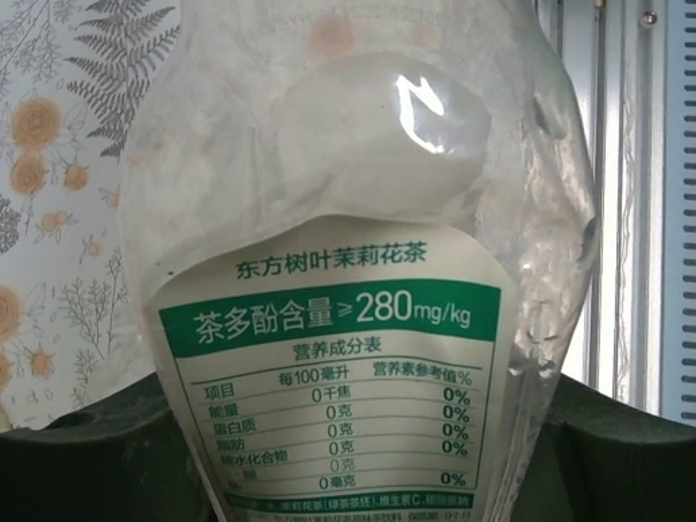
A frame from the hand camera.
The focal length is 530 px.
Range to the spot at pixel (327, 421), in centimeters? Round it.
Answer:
From the viewpoint of this photo, the spot at pixel (327, 421) is 7cm away.
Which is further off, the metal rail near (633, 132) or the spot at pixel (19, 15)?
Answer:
Looking at the metal rail near (633, 132) and the spot at pixel (19, 15), the one further back is the spot at pixel (19, 15).
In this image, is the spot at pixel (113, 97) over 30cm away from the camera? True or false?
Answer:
True.
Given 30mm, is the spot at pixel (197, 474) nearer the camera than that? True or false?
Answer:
False.
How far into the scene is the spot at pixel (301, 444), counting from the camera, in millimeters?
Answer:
The camera is separated from the spot at pixel (301, 444) by 72mm.
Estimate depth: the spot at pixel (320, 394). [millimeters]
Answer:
The estimated depth of the spot at pixel (320, 394) from the camera is 68mm.
